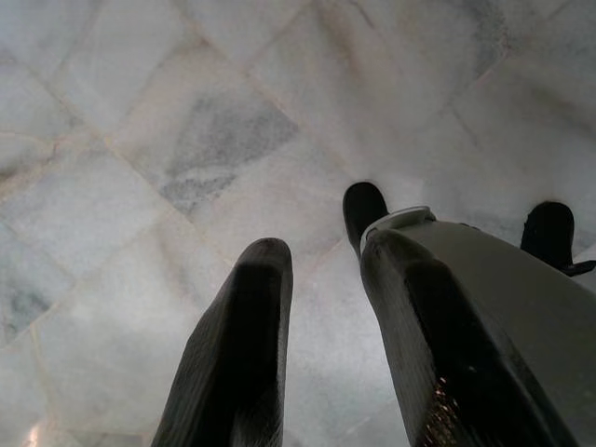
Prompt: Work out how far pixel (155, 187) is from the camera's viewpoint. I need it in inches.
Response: The camera is 26.5 inches from pixel (155, 187).

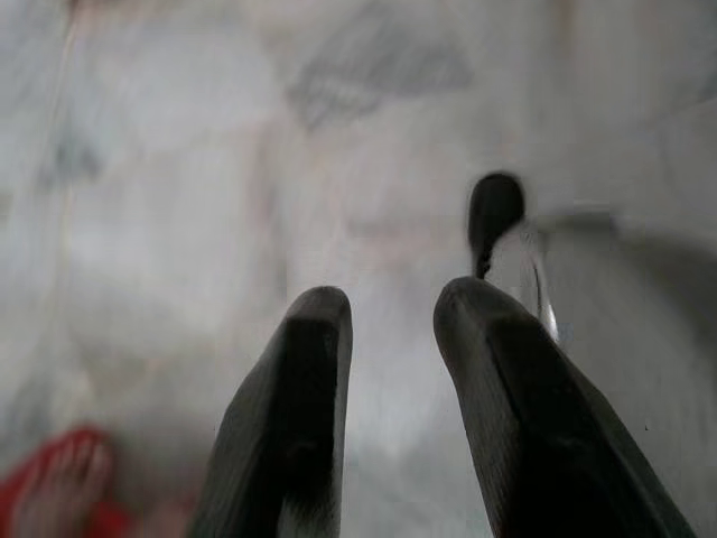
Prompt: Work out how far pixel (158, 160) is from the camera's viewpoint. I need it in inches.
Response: The camera is 26.9 inches from pixel (158, 160).

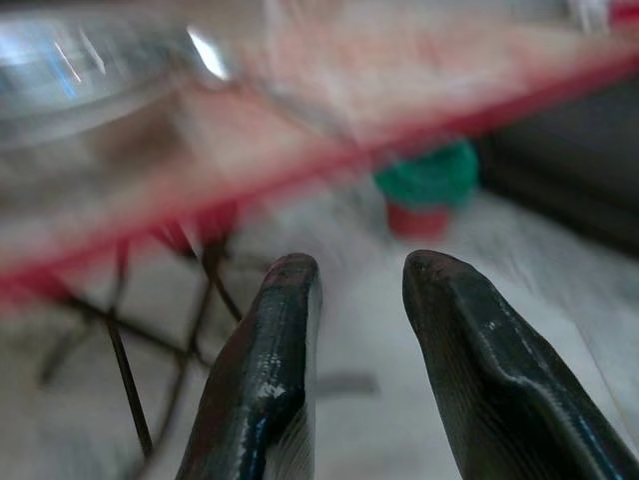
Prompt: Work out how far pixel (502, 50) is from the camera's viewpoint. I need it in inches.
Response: The camera is 15.2 inches from pixel (502, 50).

